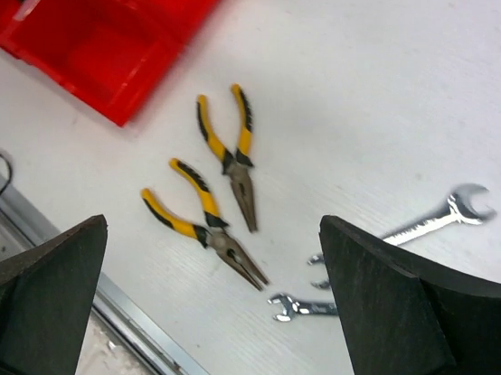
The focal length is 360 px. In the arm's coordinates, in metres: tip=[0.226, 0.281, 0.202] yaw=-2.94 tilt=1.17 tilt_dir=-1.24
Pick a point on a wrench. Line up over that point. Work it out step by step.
Wrench: at (458, 210)
Going straight down, the gripper lands at: (277, 259)
Gap right in the image ≈ 0.162 m
Gap up in the image ≈ 0.038 m
Image right, in the arm's axes = (cos(yaw), sin(yaw)) = (cos(-2.94), sin(-2.94)) = (-0.980, -0.200)
Image up, in the arm's axes = (-sin(yaw), cos(yaw)) = (0.200, -0.980)
Move = gap right × image right + gap up × image up = 0.162 × (-0.980, -0.200) + 0.038 × (0.200, -0.980) = (-0.151, -0.070) m
New position = tip + move = (0.226, 0.281) + (-0.151, -0.070) = (0.075, 0.211) m
Distance to move = √((-0.151)² + (-0.070)²) = 0.166 m
Lined up before the move (within 0.02 m)? 0.166 ≥ 0.02, so no
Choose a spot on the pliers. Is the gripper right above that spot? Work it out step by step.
Pliers: at (214, 237)
Going straight down, the gripper lands at: (277, 259)
Gap right in the image ≈ -0.060 m
Gap up in the image ≈ 0.023 m
Image right, in the arm's axes = (cos(yaw), sin(yaw)) = (cos(-2.94), sin(-2.94)) = (-0.980, -0.200)
Image up, in the arm's axes = (-sin(yaw), cos(yaw)) = (0.200, -0.980)
Move = gap right × image right + gap up × image up = -0.060 × (-0.980, -0.200) + 0.023 × (0.200, -0.980) = (0.063, -0.011) m
New position = tip + move = (0.226, 0.281) + (0.063, -0.011) = (0.289, 0.270) m
Distance to move = √(0.063² + (-0.011)²) = 0.064 m
Lined up (within 0.02 m)? 0.064 ≥ 0.02, so no
